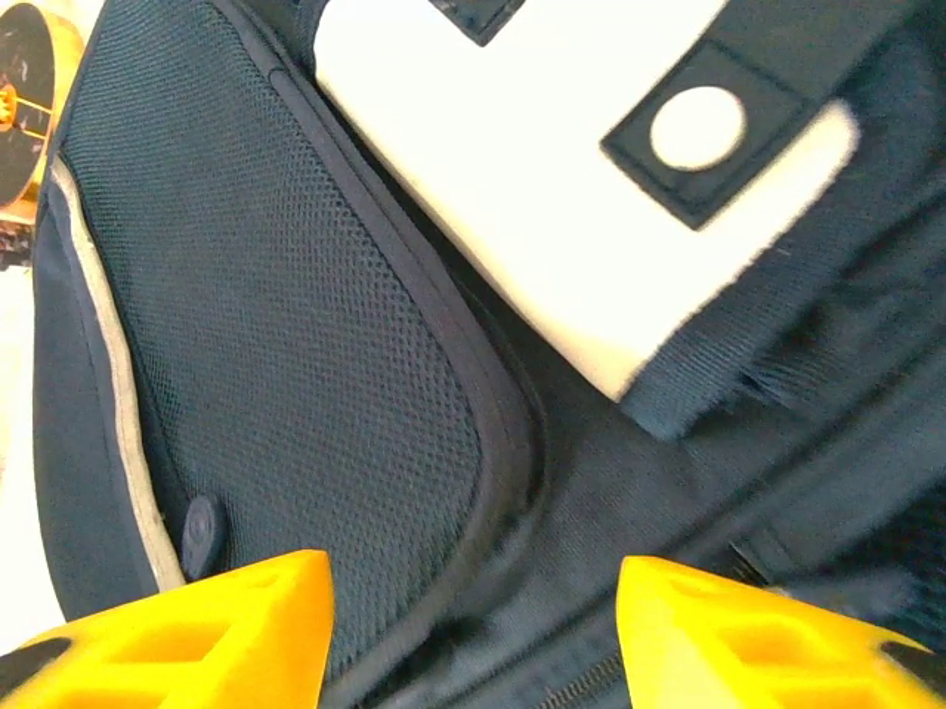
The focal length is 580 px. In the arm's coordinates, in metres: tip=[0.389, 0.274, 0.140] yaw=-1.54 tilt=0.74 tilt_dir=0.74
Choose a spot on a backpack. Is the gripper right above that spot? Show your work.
Backpack: pixel (376, 340)
Where the gripper would land: (536, 556)
Error right in the picture ≈ -0.032 m
Error up in the picture ≈ 0.043 m
Picture right, in the arm's axes = (cos(yaw), sin(yaw)) = (cos(-1.54), sin(-1.54)) = (0.031, -1.000)
Picture up, in the arm's axes = (-sin(yaw), cos(yaw)) = (1.000, 0.031)
Move = error right × picture right + error up × picture up = -0.032 × (0.031, -1.000) + 0.043 × (1.000, 0.031) = (0.042, 0.033) m
Target = tip + move = (0.389, 0.274) + (0.042, 0.033) = (0.431, 0.307) m
Distance to move = √(0.042² + 0.033²) = 0.053 m
Lined up (within 0.02 m)? 0.053 ≥ 0.02, so no
